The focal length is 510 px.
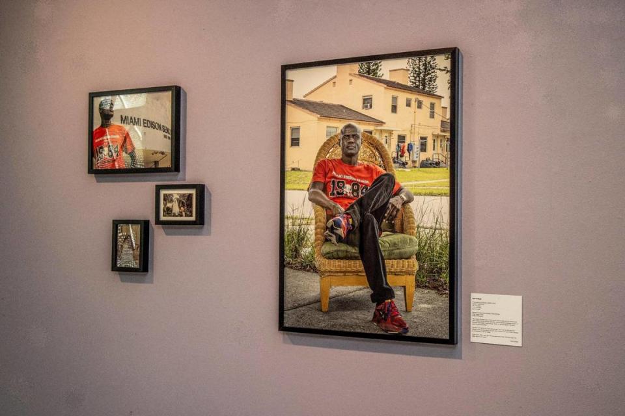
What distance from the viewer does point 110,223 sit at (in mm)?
2133

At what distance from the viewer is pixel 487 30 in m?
1.66

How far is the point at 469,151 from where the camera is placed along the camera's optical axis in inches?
66.1

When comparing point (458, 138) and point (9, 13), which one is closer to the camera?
point (458, 138)

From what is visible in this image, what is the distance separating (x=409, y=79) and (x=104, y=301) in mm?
1527

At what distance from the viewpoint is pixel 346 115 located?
5.79ft

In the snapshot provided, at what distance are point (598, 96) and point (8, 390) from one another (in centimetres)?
263

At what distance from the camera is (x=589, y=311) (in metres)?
1.53

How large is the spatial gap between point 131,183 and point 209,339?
721mm

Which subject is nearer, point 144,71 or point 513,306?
point 513,306

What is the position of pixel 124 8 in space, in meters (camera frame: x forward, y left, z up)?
(2.16, 0.80, 0.85)

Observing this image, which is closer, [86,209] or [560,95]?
[560,95]

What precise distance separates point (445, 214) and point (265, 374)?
89 cm

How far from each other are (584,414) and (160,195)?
5.41ft

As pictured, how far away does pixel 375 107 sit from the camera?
174cm

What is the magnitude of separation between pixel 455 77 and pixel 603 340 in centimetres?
93

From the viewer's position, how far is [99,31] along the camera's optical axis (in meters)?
2.19

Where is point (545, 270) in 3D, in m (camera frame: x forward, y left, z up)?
(1.58, -0.73, -0.20)

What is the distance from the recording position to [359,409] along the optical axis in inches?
69.5

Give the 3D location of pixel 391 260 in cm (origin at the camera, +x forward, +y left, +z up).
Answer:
(171, -27, -18)

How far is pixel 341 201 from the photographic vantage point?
5.86 feet
